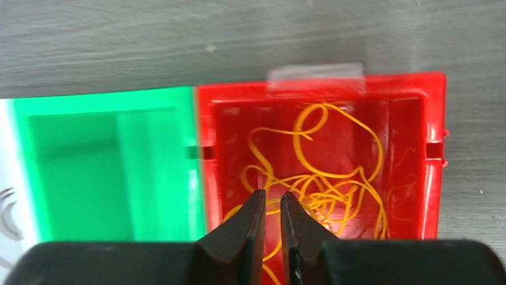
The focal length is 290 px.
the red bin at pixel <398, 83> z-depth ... 12.8 cm
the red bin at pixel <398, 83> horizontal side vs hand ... right
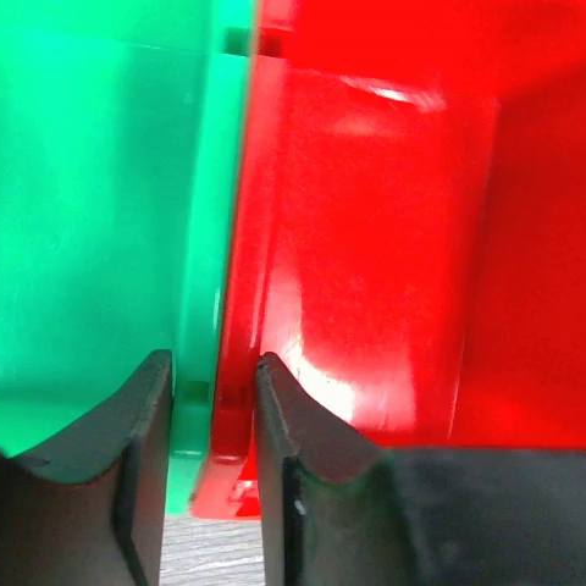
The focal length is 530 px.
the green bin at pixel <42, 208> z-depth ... 19.8 cm
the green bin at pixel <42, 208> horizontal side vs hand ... left
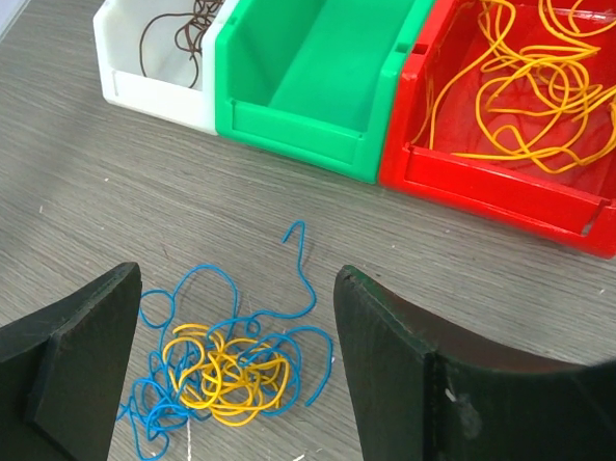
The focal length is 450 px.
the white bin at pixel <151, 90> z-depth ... 34.8 cm
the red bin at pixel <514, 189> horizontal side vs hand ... right
